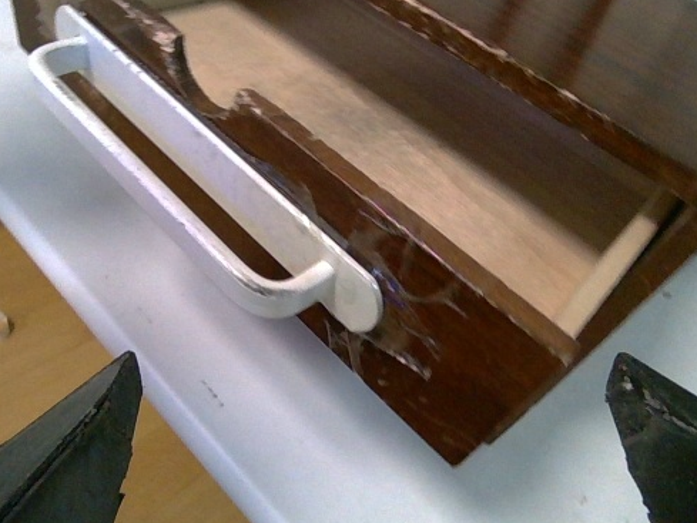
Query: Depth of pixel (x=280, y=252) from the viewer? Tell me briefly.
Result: About 0.214 m from the camera.
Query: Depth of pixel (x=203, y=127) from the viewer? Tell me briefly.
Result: About 0.216 m from the camera.
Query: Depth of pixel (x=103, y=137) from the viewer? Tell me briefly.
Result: About 0.212 m from the camera.
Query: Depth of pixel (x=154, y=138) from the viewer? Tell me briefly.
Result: About 0.240 m from the camera.
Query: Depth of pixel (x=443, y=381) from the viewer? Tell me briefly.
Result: About 0.194 m from the camera.
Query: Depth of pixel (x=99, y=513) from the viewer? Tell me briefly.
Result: About 0.086 m from the camera.
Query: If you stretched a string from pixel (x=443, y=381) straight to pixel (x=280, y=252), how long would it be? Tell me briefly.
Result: Roughly 0.075 m.
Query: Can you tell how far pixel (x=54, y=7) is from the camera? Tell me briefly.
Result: Close to 0.262 m.
